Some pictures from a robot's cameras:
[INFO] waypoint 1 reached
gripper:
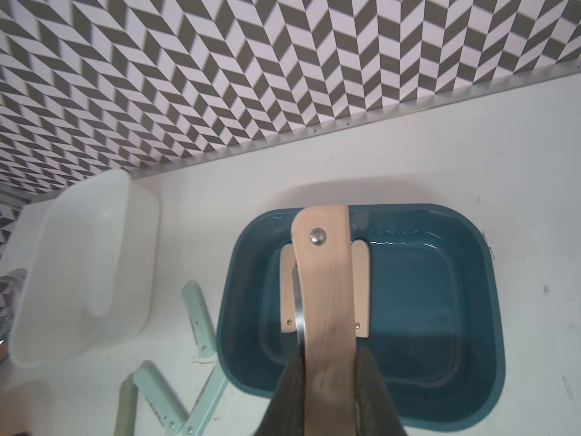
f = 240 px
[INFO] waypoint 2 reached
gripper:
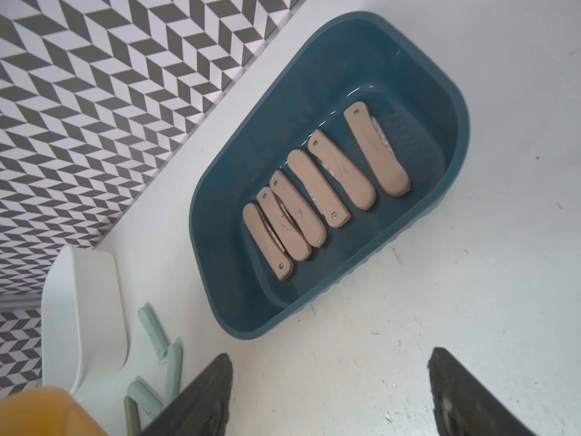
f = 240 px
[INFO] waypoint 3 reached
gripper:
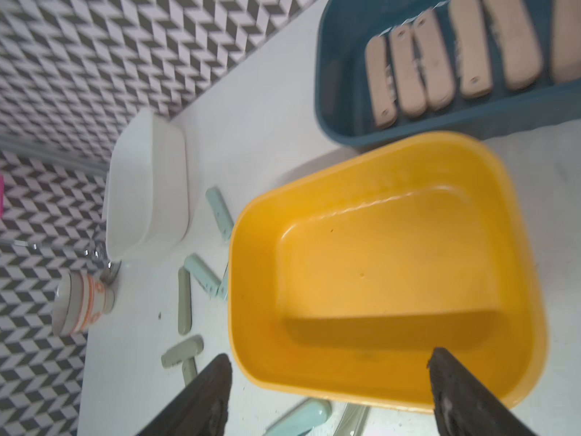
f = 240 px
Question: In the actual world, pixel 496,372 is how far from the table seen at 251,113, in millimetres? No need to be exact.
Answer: Close to 373 millimetres.

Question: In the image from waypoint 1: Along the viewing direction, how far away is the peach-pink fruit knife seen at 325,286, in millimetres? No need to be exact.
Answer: 81 millimetres.

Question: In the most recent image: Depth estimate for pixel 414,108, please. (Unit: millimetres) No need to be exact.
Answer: 221 millimetres.

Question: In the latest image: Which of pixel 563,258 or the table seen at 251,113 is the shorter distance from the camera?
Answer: Pixel 563,258 sits closer.

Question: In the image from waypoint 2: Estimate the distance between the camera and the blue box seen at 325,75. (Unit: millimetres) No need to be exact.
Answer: I'd estimate 235 millimetres.

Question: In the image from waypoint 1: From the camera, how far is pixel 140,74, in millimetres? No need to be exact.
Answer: It's about 334 millimetres away.

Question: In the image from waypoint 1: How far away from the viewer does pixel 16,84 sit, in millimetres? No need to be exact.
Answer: Approximately 353 millimetres.

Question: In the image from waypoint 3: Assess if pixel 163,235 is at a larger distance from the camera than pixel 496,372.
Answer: Yes

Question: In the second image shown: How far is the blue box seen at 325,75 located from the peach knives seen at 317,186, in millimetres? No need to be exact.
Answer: About 99 millimetres apart.

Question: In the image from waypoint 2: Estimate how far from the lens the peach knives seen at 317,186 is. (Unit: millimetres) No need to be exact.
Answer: Roughly 246 millimetres from the viewpoint.

